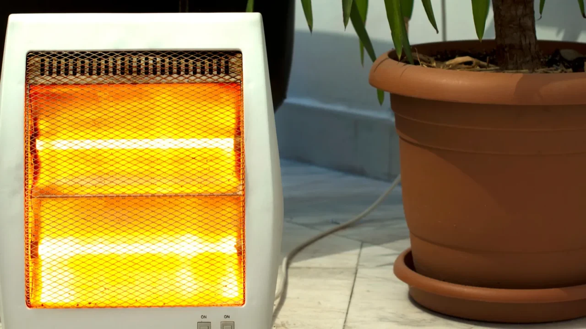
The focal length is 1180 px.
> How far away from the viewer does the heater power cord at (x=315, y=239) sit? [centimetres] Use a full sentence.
The camera sees the heater power cord at (x=315, y=239) at a depth of 171.9 centimeters.
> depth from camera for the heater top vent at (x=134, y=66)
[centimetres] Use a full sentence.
From where the picture was taken, the heater top vent at (x=134, y=66) is about 110.4 centimeters away.
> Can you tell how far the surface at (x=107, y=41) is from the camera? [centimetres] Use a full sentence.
Seen from the camera, the surface at (x=107, y=41) lies at a depth of 109.3 centimeters.
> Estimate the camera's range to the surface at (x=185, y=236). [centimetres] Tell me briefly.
The camera depth at the surface at (x=185, y=236) is 112.5 centimeters.
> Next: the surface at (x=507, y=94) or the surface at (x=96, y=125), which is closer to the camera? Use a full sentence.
Between the surface at (x=96, y=125) and the surface at (x=507, y=94), the nearer to the camera turns out to be the surface at (x=96, y=125).
